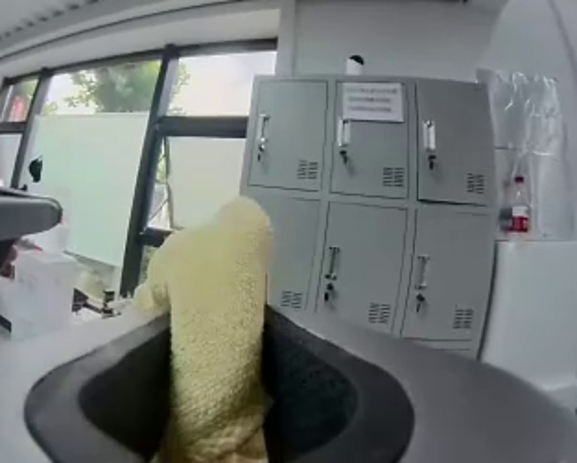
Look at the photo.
I want to know how far the spot at pixel (x=378, y=126) is from the camera. No need to be exact.
Answer: 952 mm
camera to the spot at pixel (x=281, y=141) distance pls
No need to be exact.
Answer: 992 mm
Has the cloth @ (x=212, y=310) got more than 100 mm of space between it and the camera?
Answer: no
Quick one: depth of the spot at pixel (x=85, y=307)? No need to be exact.
Answer: 1852 mm
Is the spot at pixel (x=183, y=83) in excess of 4000 mm from the lens?
Answer: no
